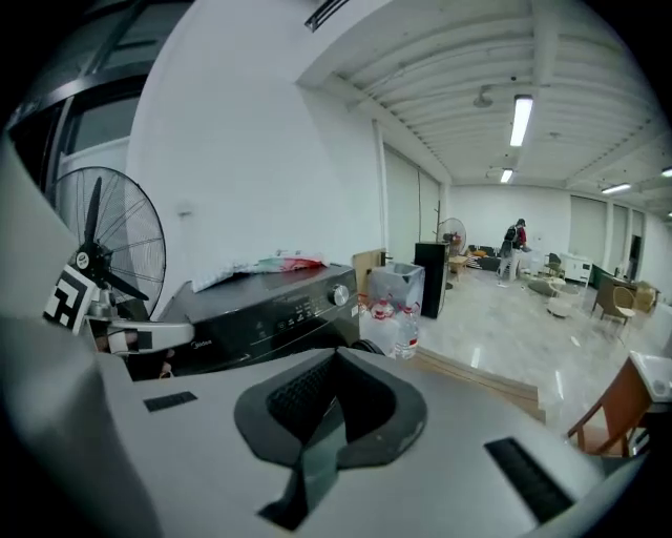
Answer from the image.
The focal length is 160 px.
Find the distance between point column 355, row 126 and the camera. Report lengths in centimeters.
136.3 centimeters.
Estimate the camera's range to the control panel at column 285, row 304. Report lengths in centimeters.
37.1 centimeters.
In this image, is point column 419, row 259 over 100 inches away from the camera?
No.
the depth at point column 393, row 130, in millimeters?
1807 millimeters.
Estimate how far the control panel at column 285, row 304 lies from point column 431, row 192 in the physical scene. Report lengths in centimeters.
433.6 centimeters.
